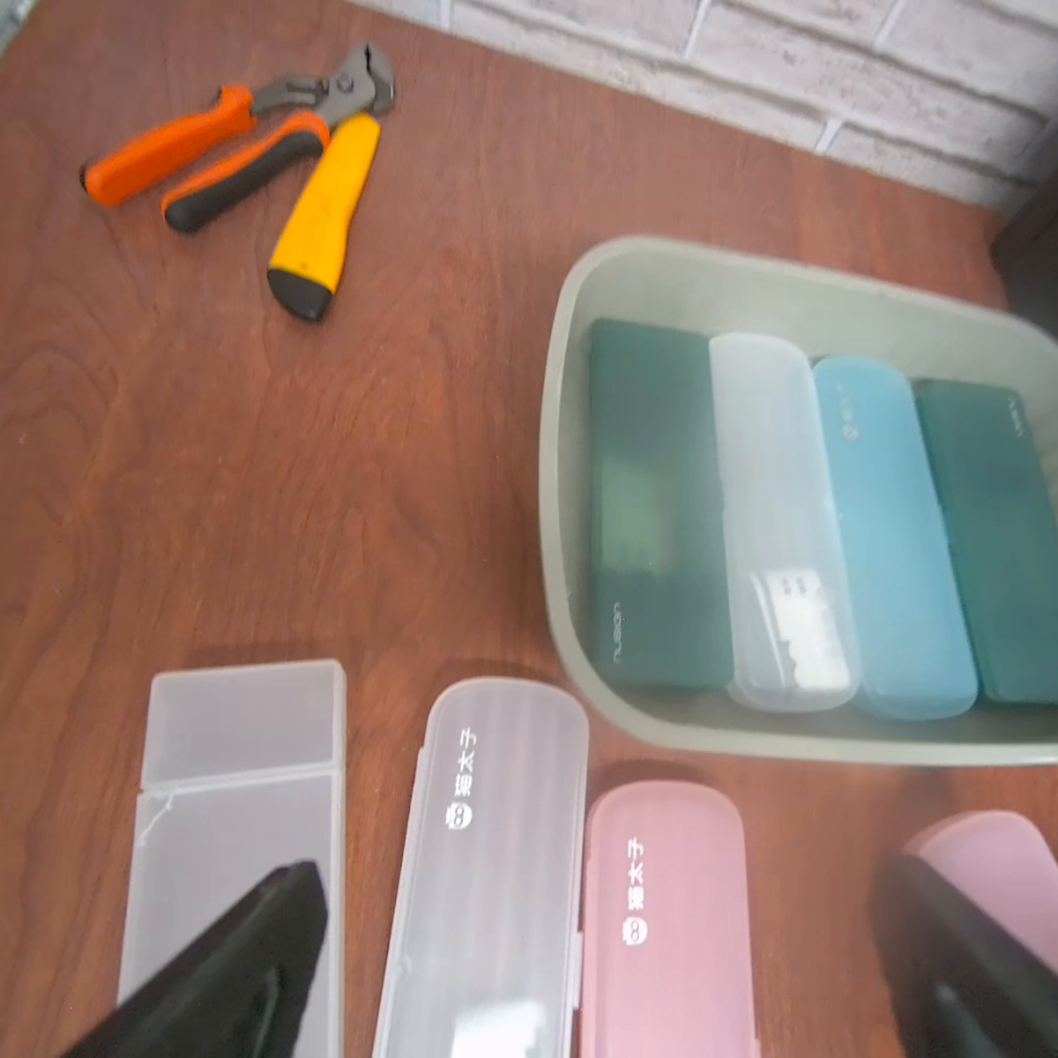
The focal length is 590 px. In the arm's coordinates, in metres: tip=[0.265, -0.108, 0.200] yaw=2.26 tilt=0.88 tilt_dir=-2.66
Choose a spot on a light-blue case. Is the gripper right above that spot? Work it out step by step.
Light-blue case: at (912, 629)
Going straight down, the gripper lands at: (504, 827)
Offset right in the image ≈ 0.220 m
Offset up in the image ≈ 0.092 m
Image right, in the arm's axes = (cos(yaw), sin(yaw)) = (cos(2.26), sin(2.26)) = (-0.636, 0.772)
Image up, in the arm's axes = (-sin(yaw), cos(yaw)) = (-0.772, -0.636)
Move = offset right × image right + offset up × image up = 0.220 × (-0.636, 0.772) + 0.092 × (-0.772, -0.636) = (-0.211, 0.111) m
Target = tip + move = (0.265, -0.108) + (-0.211, 0.111) = (0.054, 0.003) m
Length of the move = √((-0.211)² + 0.111²) = 0.238 m
Lined up (within 0.02 m)? 0.238 ≥ 0.02, so no
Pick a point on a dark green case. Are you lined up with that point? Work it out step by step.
Dark green case: at (1035, 663)
Going straight down, the gripper lands at: (504, 827)
Offset right in the image ≈ 0.290 m
Offset up in the image ≈ 0.076 m
Image right, in the arm's axes = (cos(yaw), sin(yaw)) = (cos(2.26), sin(2.26)) = (-0.636, 0.772)
Image up, in the arm's axes = (-sin(yaw), cos(yaw)) = (-0.772, -0.636)
Move = offset right × image right + offset up × image up = 0.290 × (-0.636, 0.772) + 0.076 × (-0.772, -0.636) = (-0.243, 0.176) m
Target = tip + move = (0.265, -0.108) + (-0.243, 0.176) = (0.022, 0.068) m
Length of the move = √((-0.243)² + 0.176²) = 0.300 m
Lined up (within 0.02 m)? 0.300 ≥ 0.02, so no
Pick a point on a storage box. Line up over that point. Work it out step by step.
Storage box: at (647, 280)
Going straight down, the gripper lands at: (504, 827)
Offset right in the image ≈ 0.063 m
Offset up in the image ≈ 0.272 m
Image right, in the arm's axes = (cos(yaw), sin(yaw)) = (cos(2.26), sin(2.26)) = (-0.636, 0.772)
Image up, in the arm's axes = (-sin(yaw), cos(yaw)) = (-0.772, -0.636)
Move = offset right × image right + offset up × image up = 0.063 × (-0.636, 0.772) + 0.272 × (-0.772, -0.636) = (-0.250, -0.124) m
Target = tip + move = (0.265, -0.108) + (-0.250, -0.124) = (0.015, -0.232) m
Length of the move = √((-0.250)² + (-0.124)²) = 0.279 m
Lined up to begin with (within 0.02 m)? 0.279 ≥ 0.02, so no
